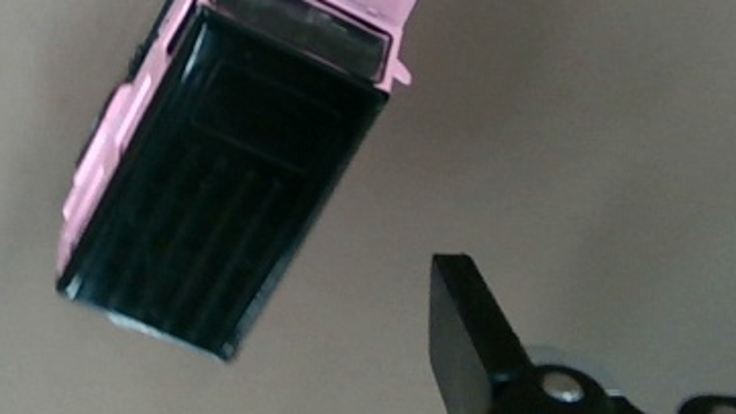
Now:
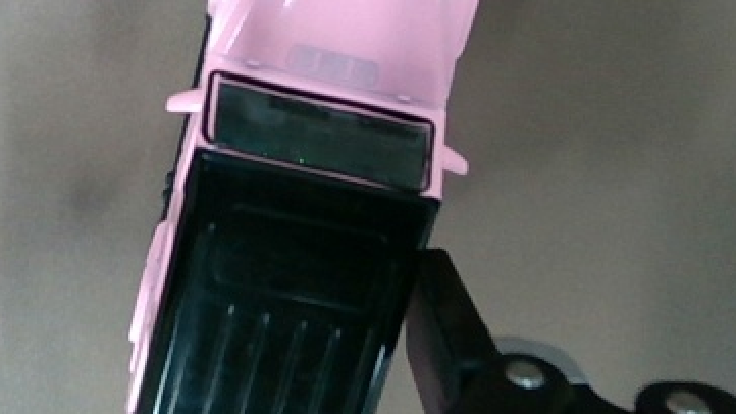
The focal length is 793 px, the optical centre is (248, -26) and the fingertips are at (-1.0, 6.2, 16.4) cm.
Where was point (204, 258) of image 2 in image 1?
[183, 100]
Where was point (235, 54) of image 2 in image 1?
out of view
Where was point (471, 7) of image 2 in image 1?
out of view
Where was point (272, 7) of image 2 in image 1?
out of view
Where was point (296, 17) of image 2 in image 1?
out of view
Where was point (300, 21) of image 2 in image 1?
out of view
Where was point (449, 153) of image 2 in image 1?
[399, 65]
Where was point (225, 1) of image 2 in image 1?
out of view
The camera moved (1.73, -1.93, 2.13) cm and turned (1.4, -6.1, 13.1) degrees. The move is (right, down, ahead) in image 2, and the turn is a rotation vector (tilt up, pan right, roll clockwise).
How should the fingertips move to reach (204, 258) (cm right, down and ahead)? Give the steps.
Same point in image 1: (183, 100)
Lens distortion: small
With the camera's turn undone = (183, 100) rotated by (-1.4, 6.1, -13.1) degrees = (299, 122)
Shift in y = 122 − 258 = -136 px
Pixels from centre = 122 − (-26) = 148 px
Depth = (focal length × move down − pixels from centre × move ahead) ÷ shift = (793 × (-1.93) − 148 × 2.13) ÷ (-136) = (-1530.49 − 315.24) ÷ (-136) = -1845.73 ÷ (-136) = 13.6 cm
Right of the camera = (x − centre x) × depth ÷ focal length = (204 − 248) × 13.6 ÷ 793 = -0.8 cm
Down from the camera = (y − centre y) × depth ÷ focal length = (258 − (-26)) × 13.6 ÷ 793 = 4.9 cm
From the fingertips = (right, down, depth) − fingertips = (-0.8, 4.9, 13.6) − (-1.0, 6.2, 16.4) = (0.2, -1.3, -2.8) cm
Is that point where the fingertips would close? maybe
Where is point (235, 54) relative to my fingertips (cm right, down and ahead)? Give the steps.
Same point in image 1: out of view, so can't triangulate
Depth by eye ≈ 14.6 cm
Right of the camera = (x − centre x) × depth ÷ focal length = (235 − 248) × 14.6 ÷ 793 = -0.2 cm
Down from the camera = (y − centre y) × depth ÷ focal length = (54 − (-26)) × 14.6 ÷ 793 = 1.5 cm
From the fingertips = (right, down, depth) − fingertips = (-0.2, 1.5, 14.6) − (-1.0, 6.2, 16.4) = (0.8, -4.7, -1.8) cm
Is that point where the fingertips would close? no
